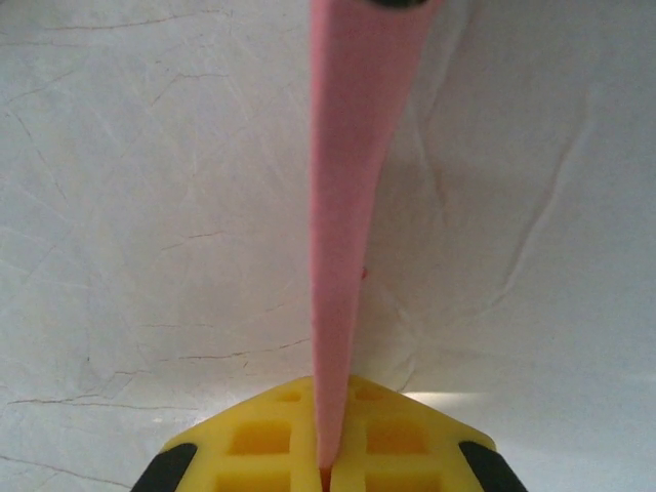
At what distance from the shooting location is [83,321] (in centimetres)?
10.8

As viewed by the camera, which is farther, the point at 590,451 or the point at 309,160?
the point at 590,451

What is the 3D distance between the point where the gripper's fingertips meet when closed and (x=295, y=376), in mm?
25

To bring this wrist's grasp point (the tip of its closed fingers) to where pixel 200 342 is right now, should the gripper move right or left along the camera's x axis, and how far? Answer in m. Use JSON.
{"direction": "left", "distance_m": 0.035}

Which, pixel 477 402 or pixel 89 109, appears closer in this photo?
pixel 89 109

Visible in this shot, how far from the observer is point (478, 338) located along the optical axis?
0.400ft

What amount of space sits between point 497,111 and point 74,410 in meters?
0.146

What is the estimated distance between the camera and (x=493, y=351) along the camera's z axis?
4.84 inches

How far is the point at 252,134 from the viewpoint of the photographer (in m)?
0.108

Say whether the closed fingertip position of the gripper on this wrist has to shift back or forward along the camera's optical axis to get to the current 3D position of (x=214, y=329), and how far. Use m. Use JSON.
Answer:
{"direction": "forward", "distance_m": 0.019}

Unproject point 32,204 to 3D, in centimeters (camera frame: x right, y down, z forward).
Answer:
(-7.5, -1.1, 10.3)

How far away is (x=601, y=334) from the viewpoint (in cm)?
12.7

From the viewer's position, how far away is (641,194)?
12.3 centimetres

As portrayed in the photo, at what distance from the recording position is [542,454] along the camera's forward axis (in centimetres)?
12.9

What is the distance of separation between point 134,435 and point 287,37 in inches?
4.62

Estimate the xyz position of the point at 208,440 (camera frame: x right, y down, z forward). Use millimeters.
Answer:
(-18, 31, 64)

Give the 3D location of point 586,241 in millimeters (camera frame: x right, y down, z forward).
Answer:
(81, -2, 123)

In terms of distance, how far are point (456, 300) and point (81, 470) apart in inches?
4.63

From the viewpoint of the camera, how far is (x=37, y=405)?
0.108 meters

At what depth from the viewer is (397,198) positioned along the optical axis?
4.50 inches

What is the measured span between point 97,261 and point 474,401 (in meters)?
0.117

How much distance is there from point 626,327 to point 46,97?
0.594ft

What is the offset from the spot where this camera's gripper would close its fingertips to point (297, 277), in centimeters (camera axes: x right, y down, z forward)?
(-0.8, -2.7, 2.0)
